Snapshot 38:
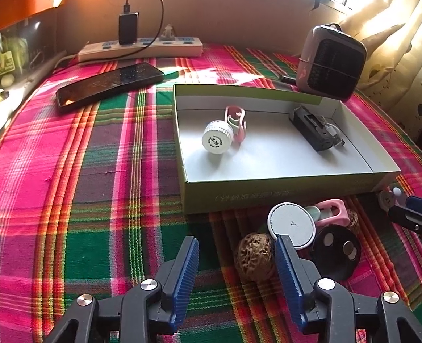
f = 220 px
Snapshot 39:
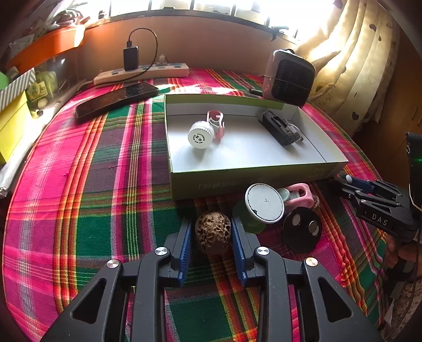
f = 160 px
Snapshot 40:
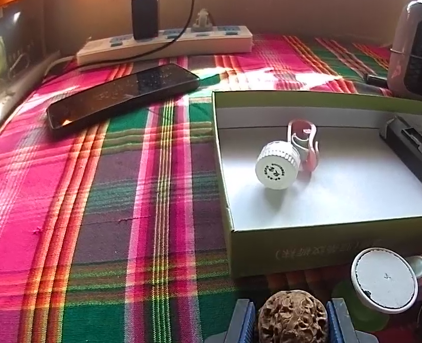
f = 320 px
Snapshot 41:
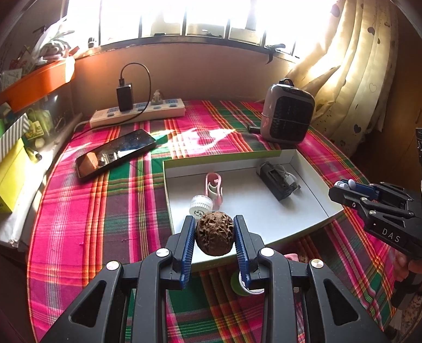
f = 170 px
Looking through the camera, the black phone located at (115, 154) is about 10.4 inches away.
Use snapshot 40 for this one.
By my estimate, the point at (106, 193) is 8.4 inches from the camera.
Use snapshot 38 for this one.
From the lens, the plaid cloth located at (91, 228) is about 5.8 inches away.
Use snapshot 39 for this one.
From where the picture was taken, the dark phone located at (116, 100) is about 8.8 inches away.
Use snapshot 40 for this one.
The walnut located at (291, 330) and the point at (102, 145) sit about 8.7 inches from each other.
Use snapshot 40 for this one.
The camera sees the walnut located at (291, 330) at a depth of 3.5 inches.
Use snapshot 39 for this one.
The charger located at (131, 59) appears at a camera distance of 11.4 inches.
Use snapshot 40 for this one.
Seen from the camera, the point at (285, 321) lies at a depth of 3.6 inches.
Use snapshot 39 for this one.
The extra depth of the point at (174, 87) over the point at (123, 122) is 3.7 inches.
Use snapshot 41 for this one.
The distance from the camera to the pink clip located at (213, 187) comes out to 8.9 inches.
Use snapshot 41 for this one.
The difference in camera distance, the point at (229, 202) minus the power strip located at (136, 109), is -6.0 inches.
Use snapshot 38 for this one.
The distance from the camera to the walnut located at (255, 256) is 4.8 inches.
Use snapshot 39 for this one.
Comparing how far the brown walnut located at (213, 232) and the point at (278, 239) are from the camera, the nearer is the brown walnut located at (213, 232).
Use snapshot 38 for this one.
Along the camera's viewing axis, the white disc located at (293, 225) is 5.2 inches out.
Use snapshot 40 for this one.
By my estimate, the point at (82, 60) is 16.4 inches from the camera.
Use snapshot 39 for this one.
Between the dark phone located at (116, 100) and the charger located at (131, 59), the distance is 7.2 inches.
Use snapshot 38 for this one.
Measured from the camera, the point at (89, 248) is 5.4 inches away.
